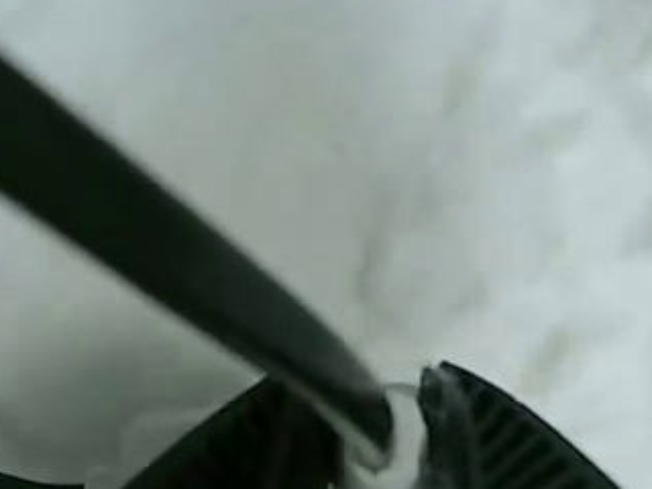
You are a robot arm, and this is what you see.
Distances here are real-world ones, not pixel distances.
The spot at <414, 123> and the spot at <648, 210> are 4 centimetres apart.
From the lens, the spot at <251, 192> is about 16 centimetres away.
In this image, the depth of the spot at <648, 210> is roughly 16 centimetres.
The straight-line distance between the spot at <481, 143> and the spot at <296, 64> is 4 centimetres.
The segment joining the spot at <251, 192> and the spot at <39, 15> has a length of 5 centimetres.
From where the picture was taken, the spot at <296, 64> is about 17 centimetres away.
